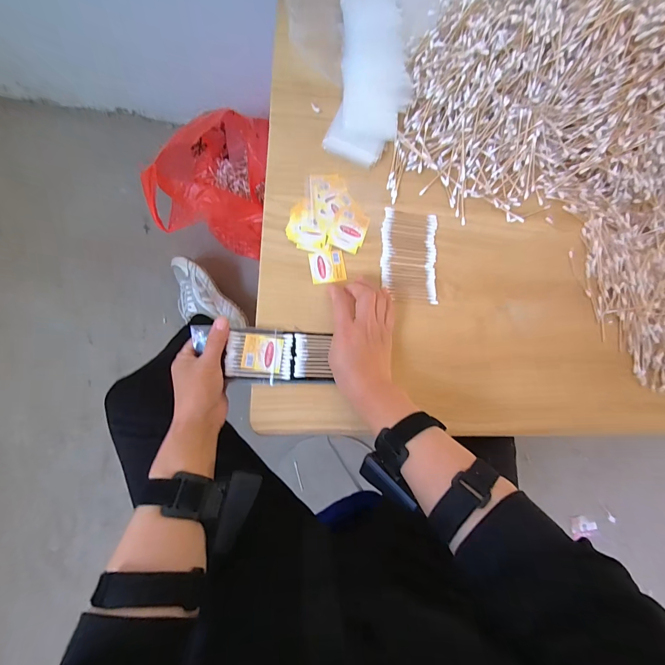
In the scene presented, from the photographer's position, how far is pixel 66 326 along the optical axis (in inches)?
32.39

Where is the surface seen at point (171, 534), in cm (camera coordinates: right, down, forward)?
(-13.4, 16.8, 26.8)

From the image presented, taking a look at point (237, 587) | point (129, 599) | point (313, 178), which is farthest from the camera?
point (313, 178)

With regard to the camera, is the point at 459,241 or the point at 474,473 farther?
the point at 459,241

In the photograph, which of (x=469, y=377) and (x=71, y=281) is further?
(x=71, y=281)

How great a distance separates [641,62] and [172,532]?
733mm

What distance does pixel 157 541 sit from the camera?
261mm

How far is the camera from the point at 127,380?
48.2 centimetres

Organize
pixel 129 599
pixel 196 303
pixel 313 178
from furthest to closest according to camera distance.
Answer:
pixel 196 303, pixel 313 178, pixel 129 599

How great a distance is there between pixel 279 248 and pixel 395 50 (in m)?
0.309

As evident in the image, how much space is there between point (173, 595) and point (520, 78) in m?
0.713

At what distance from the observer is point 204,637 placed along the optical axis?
28.6 cm

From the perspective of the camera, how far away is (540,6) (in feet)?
1.376

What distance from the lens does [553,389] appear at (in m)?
0.443

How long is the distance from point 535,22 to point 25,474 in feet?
4.305

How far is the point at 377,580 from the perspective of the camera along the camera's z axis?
0.372 meters

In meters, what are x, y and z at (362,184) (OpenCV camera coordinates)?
(0.039, -0.197, 0.427)

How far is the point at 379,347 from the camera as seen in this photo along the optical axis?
358 millimetres

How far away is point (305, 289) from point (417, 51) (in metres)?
0.372

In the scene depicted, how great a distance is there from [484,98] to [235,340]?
17.61 inches

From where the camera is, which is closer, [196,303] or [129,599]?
[129,599]

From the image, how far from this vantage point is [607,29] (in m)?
0.409

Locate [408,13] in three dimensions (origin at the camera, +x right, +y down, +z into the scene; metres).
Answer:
(0.107, -0.447, 0.451)
